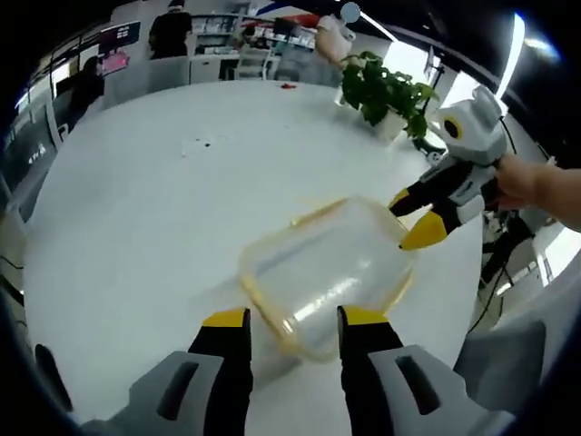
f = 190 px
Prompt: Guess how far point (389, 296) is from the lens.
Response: 8 in.

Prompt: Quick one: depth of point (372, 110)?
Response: 21 in.

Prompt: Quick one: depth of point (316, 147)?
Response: 16 in.

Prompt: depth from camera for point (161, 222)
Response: 8 in.

